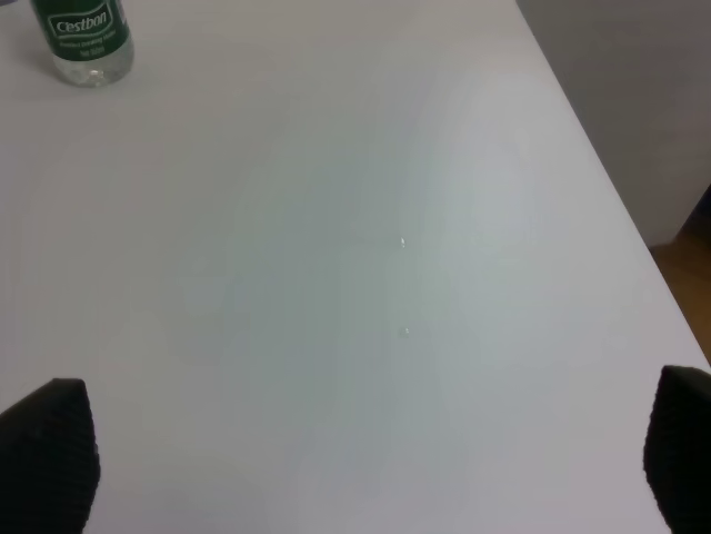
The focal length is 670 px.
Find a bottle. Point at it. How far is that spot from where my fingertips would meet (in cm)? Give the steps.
Where the fingertips would meet: at (378, 443), depth ≈ 12.0 cm
Bottle: at (83, 39), depth ≈ 47.9 cm
Forward = object depth - fingertip depth = 47.9 - 12.0 = 35.9 cm
Right of the fingertips ≈ -19.5 cm
Down from the fingertips ≈ -19.4 cm
Distance = √(forward² + right² + down²) = √(35.9² + (-19.5)² + (-19.4)²) = 45.2 cm
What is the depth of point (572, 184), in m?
0.470
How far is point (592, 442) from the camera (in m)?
0.362
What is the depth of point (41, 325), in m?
0.390
